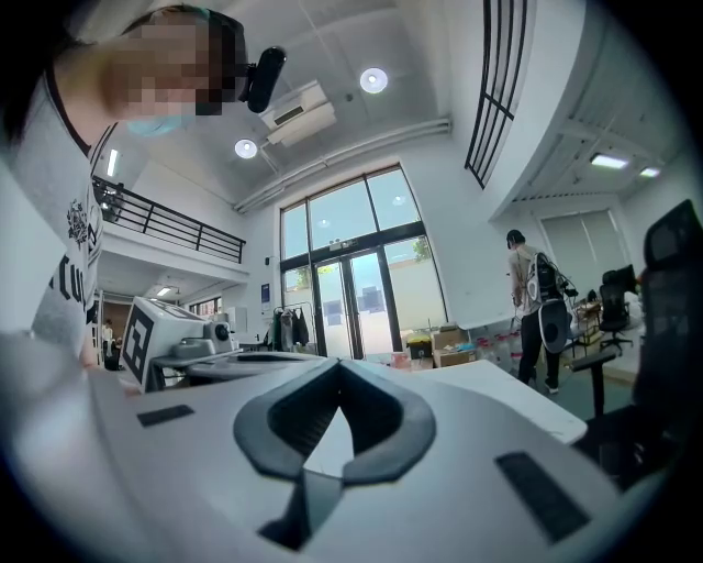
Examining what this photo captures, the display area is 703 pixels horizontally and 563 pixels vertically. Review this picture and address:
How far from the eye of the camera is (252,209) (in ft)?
14.404

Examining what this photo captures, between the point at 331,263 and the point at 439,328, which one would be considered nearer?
the point at 439,328

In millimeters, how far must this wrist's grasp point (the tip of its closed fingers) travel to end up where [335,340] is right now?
3258

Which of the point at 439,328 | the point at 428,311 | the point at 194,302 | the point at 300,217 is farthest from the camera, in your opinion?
the point at 194,302

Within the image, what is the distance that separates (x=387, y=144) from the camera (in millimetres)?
2917

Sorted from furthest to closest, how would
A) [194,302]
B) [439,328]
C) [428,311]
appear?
[194,302]
[428,311]
[439,328]

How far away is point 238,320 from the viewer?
11.853 ft

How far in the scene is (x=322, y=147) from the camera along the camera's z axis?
3485 mm

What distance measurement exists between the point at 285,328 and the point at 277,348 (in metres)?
0.411

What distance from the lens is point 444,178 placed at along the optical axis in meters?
2.600

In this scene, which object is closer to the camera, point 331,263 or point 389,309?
point 389,309

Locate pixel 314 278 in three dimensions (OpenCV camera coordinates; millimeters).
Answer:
(-591, -54, 3494)

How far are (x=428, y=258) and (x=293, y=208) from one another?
3.531 meters

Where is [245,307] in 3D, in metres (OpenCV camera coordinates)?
(-2.450, 0.659, 3.844)

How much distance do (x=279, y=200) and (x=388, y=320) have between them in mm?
3931

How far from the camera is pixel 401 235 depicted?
118.04 inches

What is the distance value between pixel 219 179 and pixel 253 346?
4.518 m

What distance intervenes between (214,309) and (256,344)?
106.74 inches

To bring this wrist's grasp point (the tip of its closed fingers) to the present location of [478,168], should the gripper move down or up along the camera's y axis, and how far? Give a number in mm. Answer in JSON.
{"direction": "up", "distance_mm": 2030}

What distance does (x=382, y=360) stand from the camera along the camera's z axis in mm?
2795

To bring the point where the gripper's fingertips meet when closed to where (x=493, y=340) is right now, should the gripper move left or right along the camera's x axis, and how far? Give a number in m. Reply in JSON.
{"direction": "right", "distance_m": 1.914}

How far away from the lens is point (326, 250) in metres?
3.479

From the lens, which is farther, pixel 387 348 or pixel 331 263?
pixel 331 263

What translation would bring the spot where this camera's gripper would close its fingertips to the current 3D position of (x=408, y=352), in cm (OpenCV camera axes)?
(106.8, 109.9, 236.6)

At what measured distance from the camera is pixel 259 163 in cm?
366.8

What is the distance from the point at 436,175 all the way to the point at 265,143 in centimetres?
363.7

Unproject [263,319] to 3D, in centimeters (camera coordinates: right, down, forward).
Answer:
(-181.8, 87.4, 355.8)
